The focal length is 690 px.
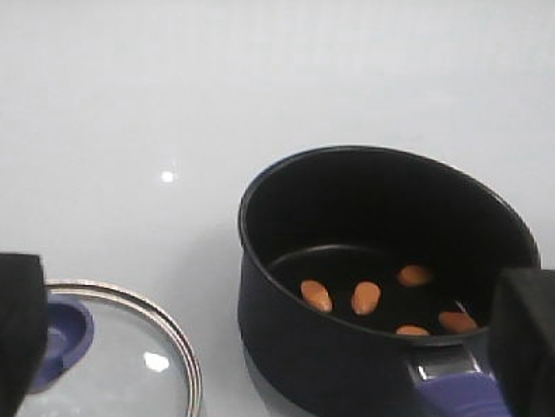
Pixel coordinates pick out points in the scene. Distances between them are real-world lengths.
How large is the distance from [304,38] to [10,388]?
73.9 centimetres

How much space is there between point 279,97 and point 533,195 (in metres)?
0.253

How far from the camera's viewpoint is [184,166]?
56.9 centimetres

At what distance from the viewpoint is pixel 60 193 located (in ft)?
1.730

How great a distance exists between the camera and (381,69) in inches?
29.31

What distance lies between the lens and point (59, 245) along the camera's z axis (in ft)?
1.580

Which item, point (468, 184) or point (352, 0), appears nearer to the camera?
point (468, 184)

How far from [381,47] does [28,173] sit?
1.434 feet

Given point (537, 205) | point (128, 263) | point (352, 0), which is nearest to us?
point (128, 263)

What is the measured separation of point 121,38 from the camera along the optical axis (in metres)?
0.749

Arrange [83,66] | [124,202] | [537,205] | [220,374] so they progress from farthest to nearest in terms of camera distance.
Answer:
[83,66]
[537,205]
[124,202]
[220,374]

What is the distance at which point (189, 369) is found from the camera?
40.6 centimetres

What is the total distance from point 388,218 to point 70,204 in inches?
9.29

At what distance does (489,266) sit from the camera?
0.426 m

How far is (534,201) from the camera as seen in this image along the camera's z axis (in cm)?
57.5

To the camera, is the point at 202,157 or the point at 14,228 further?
the point at 202,157

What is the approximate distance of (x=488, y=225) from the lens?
420 millimetres

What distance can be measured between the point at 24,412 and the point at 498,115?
0.510m

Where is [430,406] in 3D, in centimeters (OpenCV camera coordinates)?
(6.6, 8.4, 30.6)

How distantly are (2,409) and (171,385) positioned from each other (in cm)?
32.6

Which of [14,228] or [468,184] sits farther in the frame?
[14,228]

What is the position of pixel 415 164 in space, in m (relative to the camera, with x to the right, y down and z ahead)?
(0.088, -0.028, 0.438)

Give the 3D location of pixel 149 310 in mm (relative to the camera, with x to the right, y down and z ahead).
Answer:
(-80, 63, 436)
